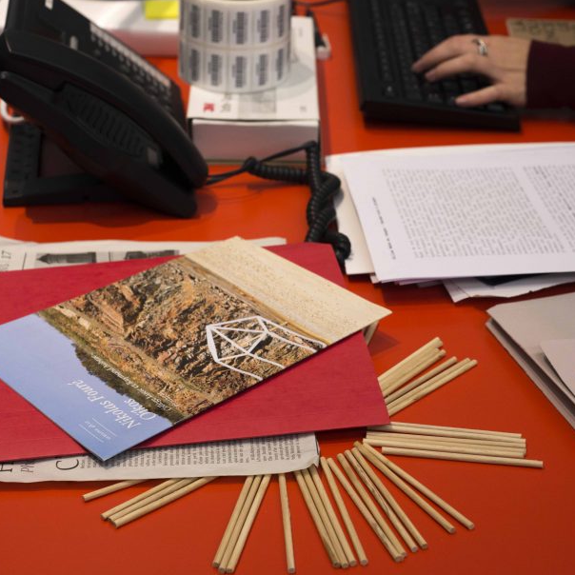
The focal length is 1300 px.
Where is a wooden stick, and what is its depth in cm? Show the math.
Pixel: (465, 458)
Edges: (381, 450), (541, 464)
Apparent size = sqrt((541 - 381)**2 + (464 - 450)**2) = 161 px
Physical size ~ 9.2 cm
Depth = focal length * physical size / apparent size = 1300 * 9.2 / 161 = 74.3 cm
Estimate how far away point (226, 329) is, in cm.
78.6
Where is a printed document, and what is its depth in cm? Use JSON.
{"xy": [543, 212], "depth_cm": 94.2}
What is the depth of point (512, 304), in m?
0.858
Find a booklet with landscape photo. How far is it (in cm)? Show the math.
Pixel: (168, 341)
Edges: (5, 382), (386, 308)
Apparent size = sqrt((386 - 5)**2 + (382 - 308)**2) = 388 px
Physical size ~ 23.0 cm
Depth = focal length * physical size / apparent size = 1300 * 23.0 / 388 = 77.1 cm
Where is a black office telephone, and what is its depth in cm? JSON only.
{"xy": [113, 122], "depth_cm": 87.4}
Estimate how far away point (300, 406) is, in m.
0.747
